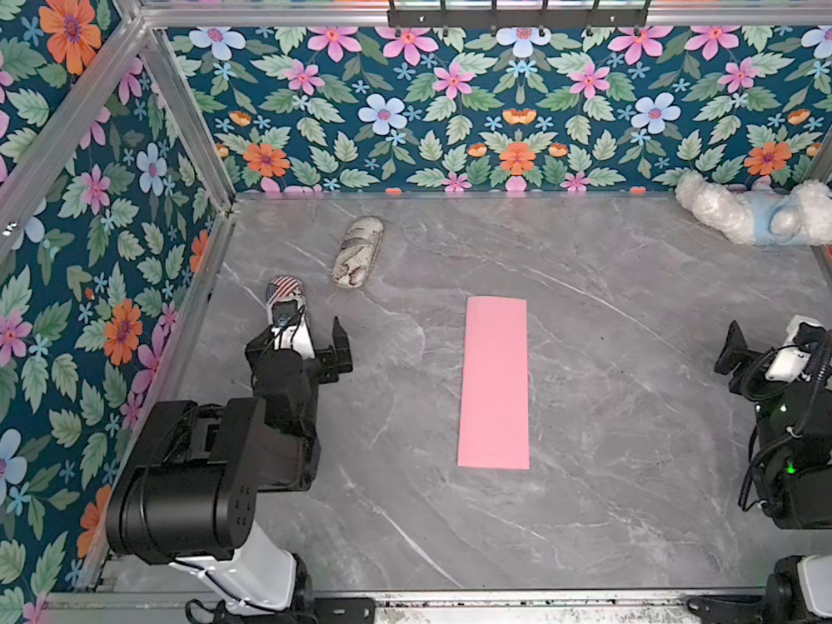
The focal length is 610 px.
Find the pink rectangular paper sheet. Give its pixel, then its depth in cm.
(494, 426), 92.1 cm
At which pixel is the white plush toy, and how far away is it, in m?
(806, 212), 1.073 m
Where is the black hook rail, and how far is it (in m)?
(545, 18), 0.936 m
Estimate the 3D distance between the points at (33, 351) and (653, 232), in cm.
99.2
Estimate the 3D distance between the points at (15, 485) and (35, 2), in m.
0.592
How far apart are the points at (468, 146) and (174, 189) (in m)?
0.542
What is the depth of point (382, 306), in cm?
106.7
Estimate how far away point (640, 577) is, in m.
0.794
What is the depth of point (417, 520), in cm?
84.8
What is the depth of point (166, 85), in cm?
103.5
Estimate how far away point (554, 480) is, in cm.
87.6
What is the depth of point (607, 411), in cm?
94.0
